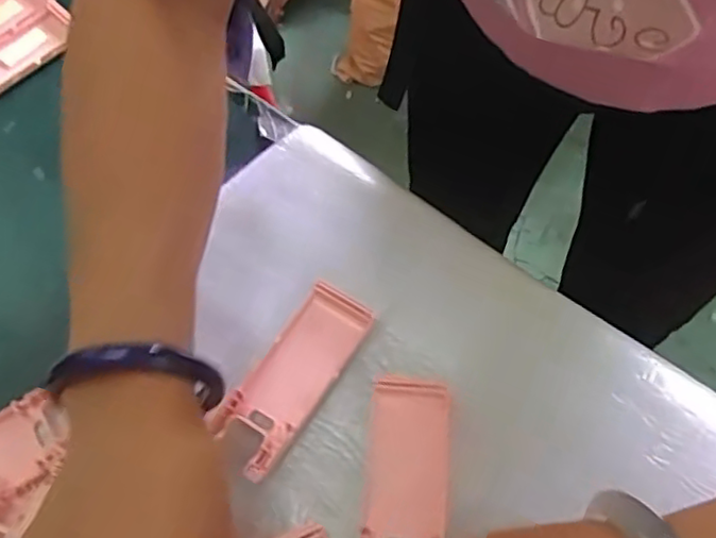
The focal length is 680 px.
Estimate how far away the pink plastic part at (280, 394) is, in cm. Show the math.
Opposite edges: (371, 311), (242, 472)
True size ~ 10.8 cm
Apparent size = sqrt((371 - 242)**2 + (472 - 311)**2) = 206 px
Distance = focal length * true size / apparent size = 680 * 10.8 / 206 = 35.7 cm
